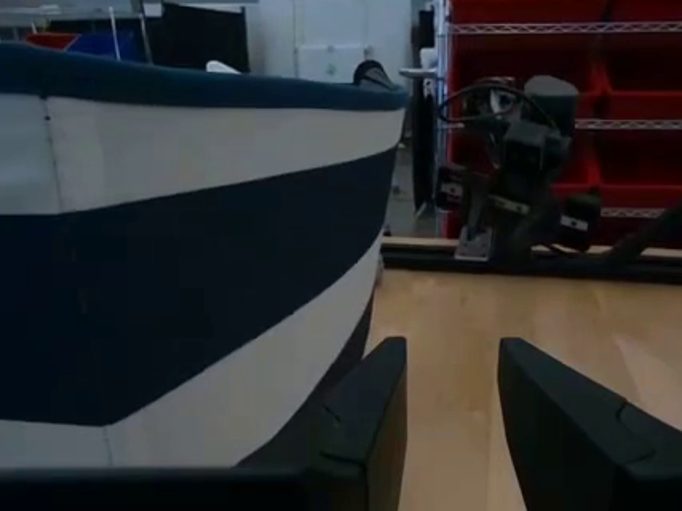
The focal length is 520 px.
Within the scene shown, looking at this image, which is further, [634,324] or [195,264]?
[634,324]

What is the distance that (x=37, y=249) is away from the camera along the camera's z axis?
137mm

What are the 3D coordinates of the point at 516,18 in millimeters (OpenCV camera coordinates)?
(659, -889, 1884)

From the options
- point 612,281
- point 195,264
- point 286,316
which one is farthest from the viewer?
point 612,281

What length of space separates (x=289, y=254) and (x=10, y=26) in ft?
17.34

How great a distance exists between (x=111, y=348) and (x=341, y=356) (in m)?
0.22

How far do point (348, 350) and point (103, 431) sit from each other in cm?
22.7

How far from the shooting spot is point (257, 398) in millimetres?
252

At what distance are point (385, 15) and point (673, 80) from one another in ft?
8.56

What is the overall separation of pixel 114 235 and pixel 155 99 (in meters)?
0.04

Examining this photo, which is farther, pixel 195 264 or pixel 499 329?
pixel 499 329

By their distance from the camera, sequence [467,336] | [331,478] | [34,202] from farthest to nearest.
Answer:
[467,336] → [34,202] → [331,478]

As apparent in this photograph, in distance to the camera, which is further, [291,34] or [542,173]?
[291,34]

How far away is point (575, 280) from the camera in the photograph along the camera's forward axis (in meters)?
0.69

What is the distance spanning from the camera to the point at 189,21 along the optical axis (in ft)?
13.00

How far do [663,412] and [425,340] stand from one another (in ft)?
0.78

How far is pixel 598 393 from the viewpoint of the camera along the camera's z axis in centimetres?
7.3

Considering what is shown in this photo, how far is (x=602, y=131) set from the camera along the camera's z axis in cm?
193.5

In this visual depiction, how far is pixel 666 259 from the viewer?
0.70 metres

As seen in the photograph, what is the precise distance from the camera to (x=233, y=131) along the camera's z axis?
0.589 ft

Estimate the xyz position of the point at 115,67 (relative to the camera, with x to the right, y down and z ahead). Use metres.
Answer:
(-0.055, -0.046, 0.137)

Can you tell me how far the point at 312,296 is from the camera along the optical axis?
0.28 meters

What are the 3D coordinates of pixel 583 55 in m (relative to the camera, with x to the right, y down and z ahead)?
(0.944, -0.783, 1.919)
